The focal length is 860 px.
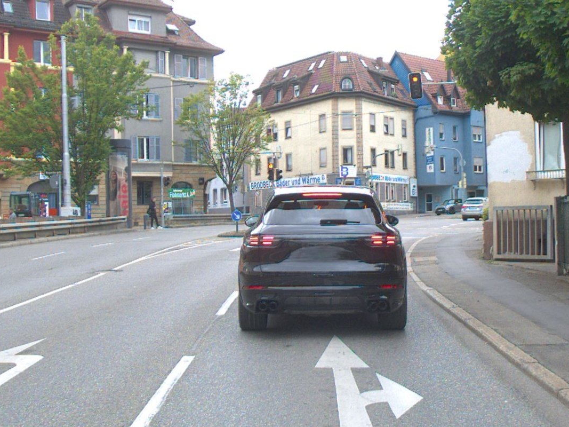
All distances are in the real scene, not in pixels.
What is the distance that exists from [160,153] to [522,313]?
5943 cm

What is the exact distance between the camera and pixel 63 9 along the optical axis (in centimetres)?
6678

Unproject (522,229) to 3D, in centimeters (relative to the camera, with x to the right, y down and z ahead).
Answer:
(522, 33, 1873)

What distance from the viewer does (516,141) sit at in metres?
18.9

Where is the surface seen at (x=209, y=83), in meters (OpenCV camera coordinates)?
(-6.24, -10.31, 71.91)

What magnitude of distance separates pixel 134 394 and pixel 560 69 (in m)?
6.33

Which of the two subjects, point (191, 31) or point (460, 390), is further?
point (191, 31)

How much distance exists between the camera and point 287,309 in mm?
9252

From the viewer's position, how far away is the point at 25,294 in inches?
585

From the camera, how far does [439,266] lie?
18.6 meters

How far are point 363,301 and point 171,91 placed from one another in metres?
62.0

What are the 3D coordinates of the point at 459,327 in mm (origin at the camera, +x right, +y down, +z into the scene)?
(2066, 1281, 10101)

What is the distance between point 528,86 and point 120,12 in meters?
59.4

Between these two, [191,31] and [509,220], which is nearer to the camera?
[509,220]

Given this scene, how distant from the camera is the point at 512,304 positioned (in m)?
11.4

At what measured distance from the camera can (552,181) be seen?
60.5 feet

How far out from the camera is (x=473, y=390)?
687 cm

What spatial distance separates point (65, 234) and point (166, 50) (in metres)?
33.8

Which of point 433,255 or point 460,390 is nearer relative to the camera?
point 460,390

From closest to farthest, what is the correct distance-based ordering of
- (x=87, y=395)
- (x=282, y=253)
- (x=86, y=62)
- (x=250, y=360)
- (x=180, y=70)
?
(x=87, y=395) < (x=250, y=360) < (x=282, y=253) < (x=86, y=62) < (x=180, y=70)

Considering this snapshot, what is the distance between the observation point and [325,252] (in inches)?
364

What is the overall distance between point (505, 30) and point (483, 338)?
525 cm

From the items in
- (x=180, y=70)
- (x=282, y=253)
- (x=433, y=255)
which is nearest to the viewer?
(x=282, y=253)
